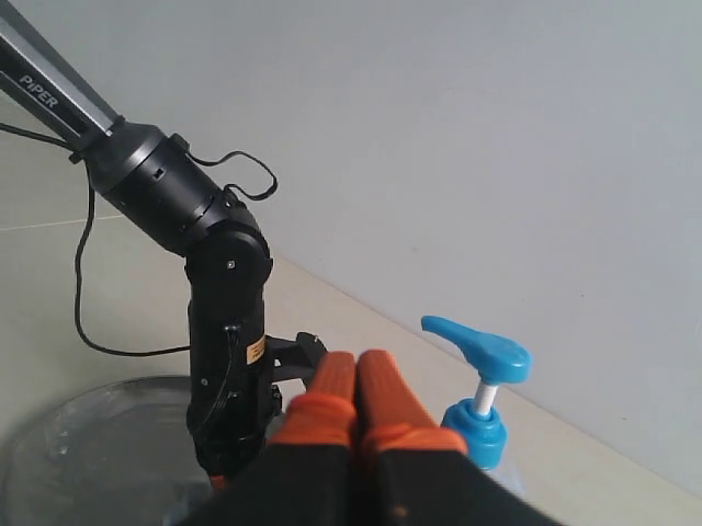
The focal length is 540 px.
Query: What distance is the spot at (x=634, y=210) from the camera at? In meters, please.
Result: 0.575
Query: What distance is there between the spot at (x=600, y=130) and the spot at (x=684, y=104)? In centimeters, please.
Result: 7.8
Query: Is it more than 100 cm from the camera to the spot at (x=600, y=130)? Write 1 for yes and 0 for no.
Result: 0
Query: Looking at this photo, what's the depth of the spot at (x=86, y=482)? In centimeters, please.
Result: 45.0
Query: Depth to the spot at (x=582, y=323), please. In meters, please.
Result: 0.636
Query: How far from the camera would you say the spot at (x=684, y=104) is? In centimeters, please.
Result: 52.7
